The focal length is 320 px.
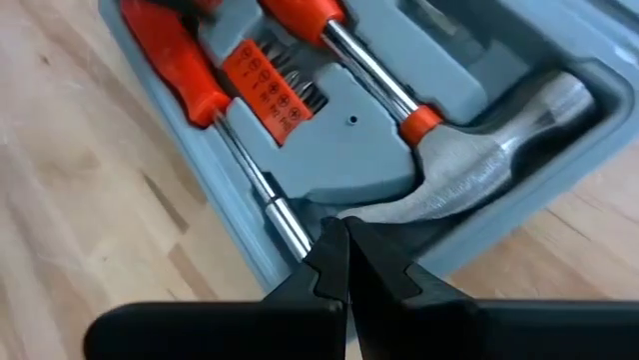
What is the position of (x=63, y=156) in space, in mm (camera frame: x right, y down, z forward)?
(-148, -14, 184)

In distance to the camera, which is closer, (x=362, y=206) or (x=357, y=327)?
(x=357, y=327)

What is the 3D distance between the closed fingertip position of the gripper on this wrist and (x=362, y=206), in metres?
0.012

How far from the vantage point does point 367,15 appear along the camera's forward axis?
0.386ft

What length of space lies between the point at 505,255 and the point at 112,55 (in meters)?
0.213

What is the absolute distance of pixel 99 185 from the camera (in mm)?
171

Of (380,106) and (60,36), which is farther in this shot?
(60,36)

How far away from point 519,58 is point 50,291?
9.79 inches

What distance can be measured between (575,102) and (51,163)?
0.251 metres

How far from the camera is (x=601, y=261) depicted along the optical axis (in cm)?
9.4

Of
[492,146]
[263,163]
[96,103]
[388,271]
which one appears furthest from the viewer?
[96,103]

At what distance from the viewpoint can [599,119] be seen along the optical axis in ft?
0.310

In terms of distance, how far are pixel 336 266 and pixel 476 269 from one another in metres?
0.062

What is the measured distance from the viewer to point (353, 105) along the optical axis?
0.384ft

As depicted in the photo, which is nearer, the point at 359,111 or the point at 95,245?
the point at 359,111

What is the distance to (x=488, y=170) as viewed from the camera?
9.8 cm

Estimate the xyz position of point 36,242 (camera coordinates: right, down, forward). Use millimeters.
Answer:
(-165, 35, 186)

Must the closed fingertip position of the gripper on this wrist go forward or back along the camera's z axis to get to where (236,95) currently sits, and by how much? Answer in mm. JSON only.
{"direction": "forward", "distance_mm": 31}

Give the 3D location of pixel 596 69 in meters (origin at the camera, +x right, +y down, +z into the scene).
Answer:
(0.080, -0.033, 0.093)

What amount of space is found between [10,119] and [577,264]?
0.303m

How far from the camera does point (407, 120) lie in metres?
0.110

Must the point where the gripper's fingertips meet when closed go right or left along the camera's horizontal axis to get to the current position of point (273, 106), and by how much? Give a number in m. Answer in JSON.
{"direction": "left", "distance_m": 0.030}

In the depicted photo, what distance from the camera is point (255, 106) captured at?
132mm

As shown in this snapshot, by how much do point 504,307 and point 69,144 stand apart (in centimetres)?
22.4

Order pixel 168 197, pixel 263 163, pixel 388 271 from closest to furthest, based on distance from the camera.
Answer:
pixel 388 271, pixel 263 163, pixel 168 197

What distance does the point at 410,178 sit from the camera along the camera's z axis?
0.353ft

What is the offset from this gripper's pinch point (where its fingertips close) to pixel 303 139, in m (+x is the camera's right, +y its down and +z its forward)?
(-0.017, -0.034, 0.013)
